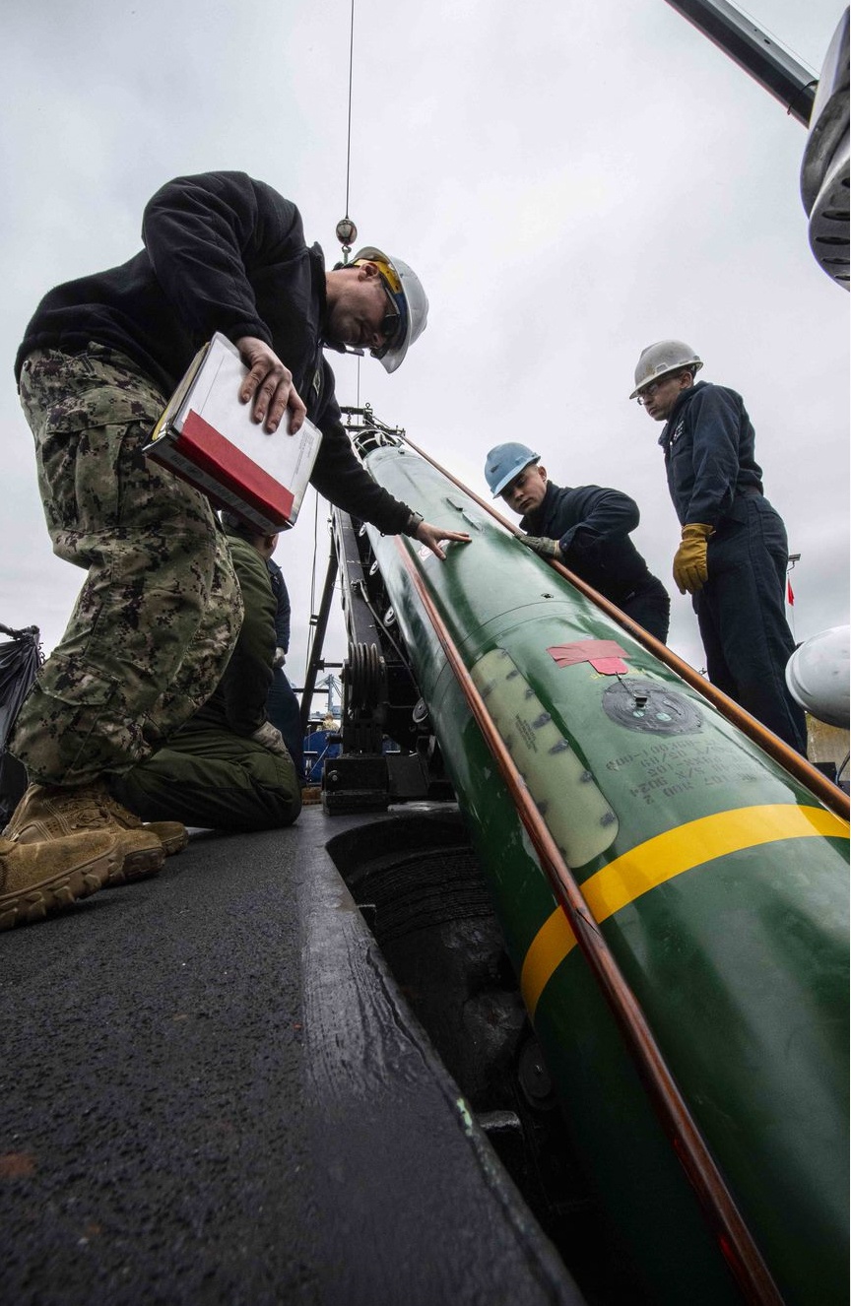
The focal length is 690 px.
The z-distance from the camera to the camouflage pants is 1.06 m.
